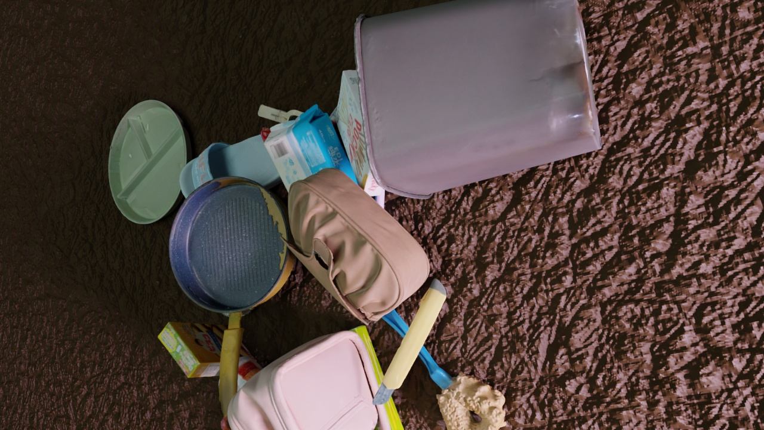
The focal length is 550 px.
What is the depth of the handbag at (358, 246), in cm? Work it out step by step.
Edge pixels: (292, 185), (406, 299)
Physical span parallel to the image plane ≈ 20.5 cm
Apparent span = √((406 − 292)² + (299 − 185)²) = 161 px
Depth = focal length × physical span / apparent span = 550 × 20.5 / 161 = 70.0 cm
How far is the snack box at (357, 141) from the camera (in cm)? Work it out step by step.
Edge pixels: (342, 71), (371, 196)
Physical span parallel to the image plane ≈ 16.9 cm
Apparent span = √((371 − 342)² + (196 − 71)²) = 128 px
Depth = focal length × physical span / apparent span = 550 × 16.9 / 128 = 72.6 cm
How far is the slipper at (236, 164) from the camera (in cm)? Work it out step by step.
Edge pixels: (179, 184), (278, 172)
Physical span parallel to the image plane ≈ 15.8 cm
Apparent span = √((278 − 179)² + (184 − 172)²) = 100 px
Depth = focal length × physical span / apparent span = 550 × 15.8 / 100 = 86.9 cm
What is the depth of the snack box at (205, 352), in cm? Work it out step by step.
Edge pixels: (158, 335), (261, 368)
Physical span parallel to the image plane ≈ 16.6 cm
Apparent span = √((261 − 158)² + (368 − 335)²) = 108 px
Depth = focal length × physical span / apparent span = 550 × 16.6 / 108 = 84.5 cm
